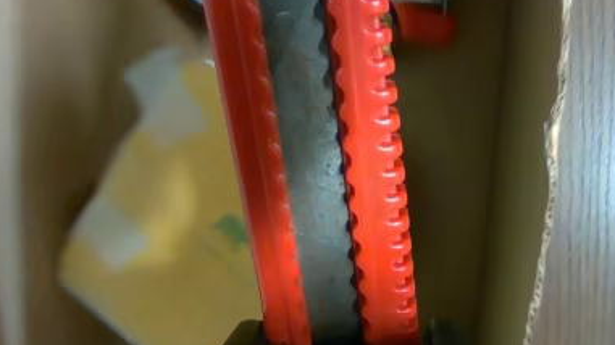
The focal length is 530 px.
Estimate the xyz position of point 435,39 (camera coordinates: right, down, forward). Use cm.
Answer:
(4.9, -5.1, 19.8)

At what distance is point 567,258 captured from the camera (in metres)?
0.20

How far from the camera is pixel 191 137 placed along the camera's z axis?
137mm

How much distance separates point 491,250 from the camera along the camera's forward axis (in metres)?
0.20

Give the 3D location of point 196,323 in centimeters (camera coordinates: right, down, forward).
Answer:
(-2.9, 4.0, 14.1)

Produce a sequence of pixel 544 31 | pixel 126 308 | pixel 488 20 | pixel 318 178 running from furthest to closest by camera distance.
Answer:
pixel 488 20
pixel 126 308
pixel 544 31
pixel 318 178

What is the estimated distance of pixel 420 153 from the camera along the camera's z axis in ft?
0.69

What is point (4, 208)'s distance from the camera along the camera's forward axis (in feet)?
0.49

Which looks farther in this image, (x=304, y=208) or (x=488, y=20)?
(x=488, y=20)

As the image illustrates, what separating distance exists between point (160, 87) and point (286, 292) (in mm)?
82

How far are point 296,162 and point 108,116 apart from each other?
0.12 m

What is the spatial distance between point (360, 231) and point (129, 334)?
10.1 centimetres

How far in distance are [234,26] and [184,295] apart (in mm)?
93

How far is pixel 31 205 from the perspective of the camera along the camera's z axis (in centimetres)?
15.3

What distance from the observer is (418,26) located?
7.54 inches

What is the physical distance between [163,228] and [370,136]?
85 millimetres

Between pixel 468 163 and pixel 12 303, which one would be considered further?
pixel 468 163

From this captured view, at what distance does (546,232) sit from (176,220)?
0.09 meters

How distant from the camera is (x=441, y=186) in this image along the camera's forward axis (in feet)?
0.69

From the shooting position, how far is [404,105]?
211 millimetres

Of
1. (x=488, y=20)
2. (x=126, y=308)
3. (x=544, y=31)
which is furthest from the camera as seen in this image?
(x=488, y=20)

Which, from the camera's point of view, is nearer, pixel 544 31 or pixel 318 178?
pixel 318 178

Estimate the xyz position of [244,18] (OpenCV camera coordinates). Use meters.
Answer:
(-0.008, -0.020, 0.066)
